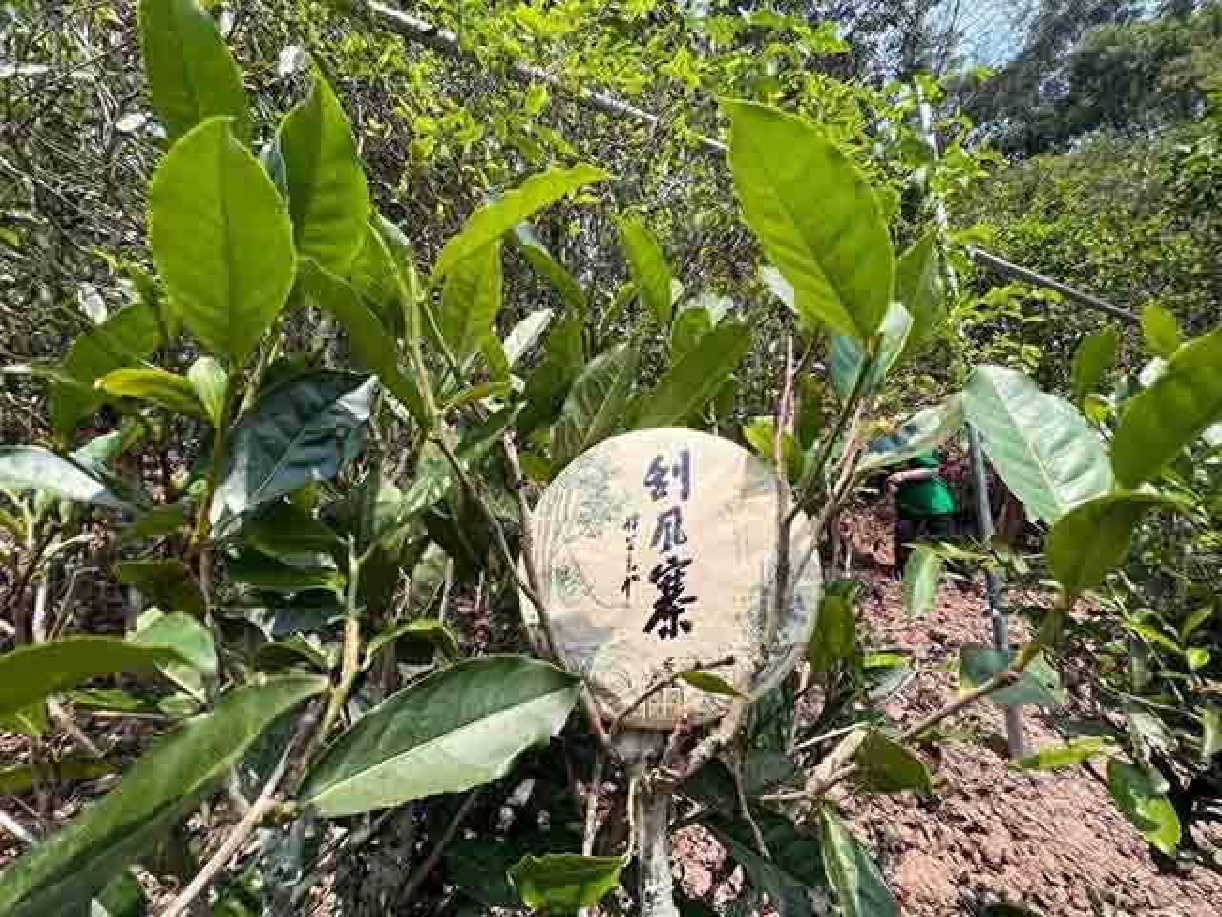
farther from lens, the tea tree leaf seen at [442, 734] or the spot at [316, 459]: the spot at [316, 459]
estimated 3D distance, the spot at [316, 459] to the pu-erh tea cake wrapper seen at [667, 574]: 23.9 cm
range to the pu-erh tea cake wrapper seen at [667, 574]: 56.2 cm
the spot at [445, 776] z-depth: 38.8 cm
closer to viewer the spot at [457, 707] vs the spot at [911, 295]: the spot at [457, 707]
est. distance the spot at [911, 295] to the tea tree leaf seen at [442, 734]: 37.9 cm
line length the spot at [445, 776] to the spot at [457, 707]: 3.4 cm
